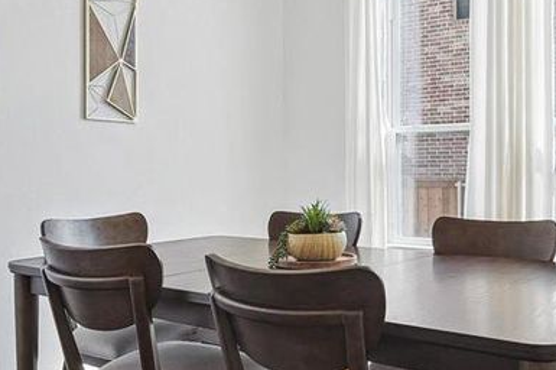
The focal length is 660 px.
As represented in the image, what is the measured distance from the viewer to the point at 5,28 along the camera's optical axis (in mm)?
3222

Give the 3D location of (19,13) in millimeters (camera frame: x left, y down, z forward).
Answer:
(1199, -814, 3269)

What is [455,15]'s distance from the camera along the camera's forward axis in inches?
152

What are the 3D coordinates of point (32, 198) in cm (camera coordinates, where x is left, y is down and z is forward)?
(115, 5, 338)

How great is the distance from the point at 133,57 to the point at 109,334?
1780mm

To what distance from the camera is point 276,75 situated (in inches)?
185

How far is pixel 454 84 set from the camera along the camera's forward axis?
3.88 m

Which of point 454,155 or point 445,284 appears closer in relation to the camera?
point 445,284

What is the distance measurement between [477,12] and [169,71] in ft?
5.95

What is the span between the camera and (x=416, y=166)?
4.09 metres

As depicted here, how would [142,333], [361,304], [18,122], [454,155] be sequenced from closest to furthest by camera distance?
[361,304] → [142,333] → [18,122] → [454,155]

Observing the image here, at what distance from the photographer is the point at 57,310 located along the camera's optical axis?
200 cm

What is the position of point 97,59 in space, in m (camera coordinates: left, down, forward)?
(0.93, -0.66, 3.59)

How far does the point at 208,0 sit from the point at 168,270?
8.08 ft

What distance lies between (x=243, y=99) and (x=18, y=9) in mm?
1575

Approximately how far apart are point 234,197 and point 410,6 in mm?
1677

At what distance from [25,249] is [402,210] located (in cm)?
213

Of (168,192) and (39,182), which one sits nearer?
(39,182)

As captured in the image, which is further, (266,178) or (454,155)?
(266,178)

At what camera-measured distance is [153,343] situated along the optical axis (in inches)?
71.3

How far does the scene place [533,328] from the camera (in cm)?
132

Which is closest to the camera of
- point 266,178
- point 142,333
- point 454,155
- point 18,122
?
point 142,333

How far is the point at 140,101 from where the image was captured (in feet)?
12.6
